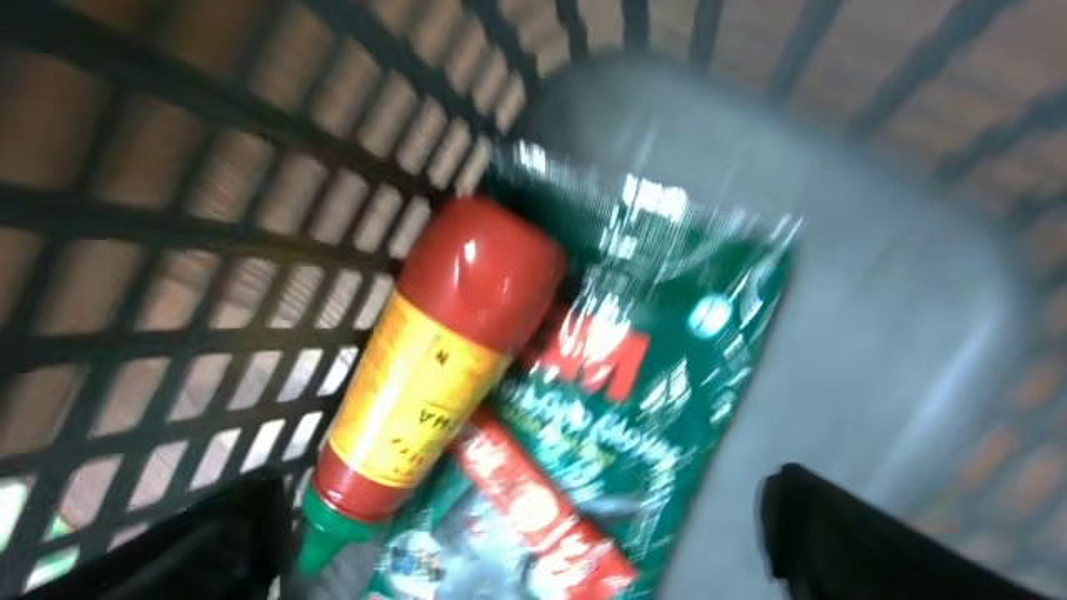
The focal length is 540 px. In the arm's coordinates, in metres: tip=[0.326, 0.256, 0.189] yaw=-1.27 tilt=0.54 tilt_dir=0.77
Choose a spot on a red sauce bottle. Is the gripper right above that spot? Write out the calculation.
Red sauce bottle: pixel (444, 367)
Spot straight below the gripper: (624, 382)
Error right in the image ≈ -0.066 m
Error up in the image ≈ 0.010 m
Image right, in the arm's axes = (cos(yaw), sin(yaw)) = (cos(-1.27), sin(-1.27)) = (0.296, -0.955)
Image up, in the arm's axes = (-sin(yaw), cos(yaw)) = (0.955, 0.296)
Move = error right · image right + error up · image up = -0.066 · (0.296, -0.955) + 0.010 · (0.955, 0.296) = (-0.010, 0.066) m
Target = tip + move = (0.326, 0.256) + (-0.010, 0.066) = (0.316, 0.322) m
Distance to move = √((-0.010)² + 0.066²) = 0.067 m
Lined up (within 0.02 m)? 0.067 ≥ 0.02, so no
